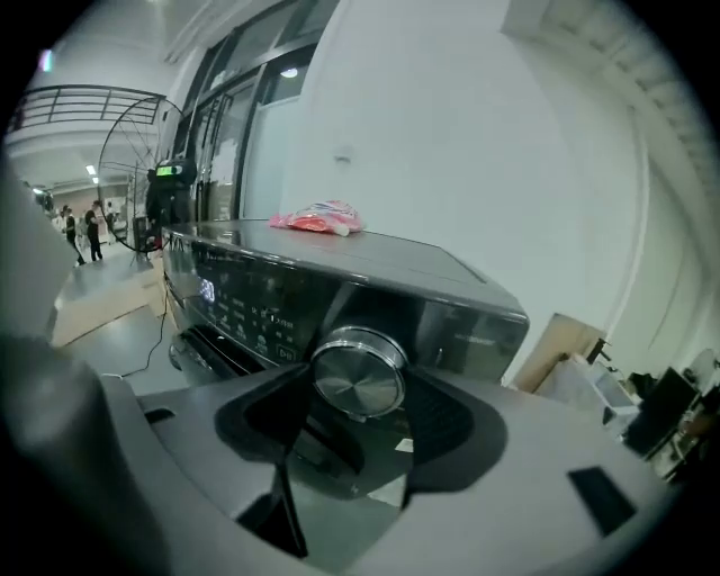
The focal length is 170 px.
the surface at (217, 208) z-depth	61.9 inches
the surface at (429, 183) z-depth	26.2 inches
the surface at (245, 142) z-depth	47.1 inches
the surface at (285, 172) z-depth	34.0 inches
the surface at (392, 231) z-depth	31.0 inches
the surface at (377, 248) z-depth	6.7 inches
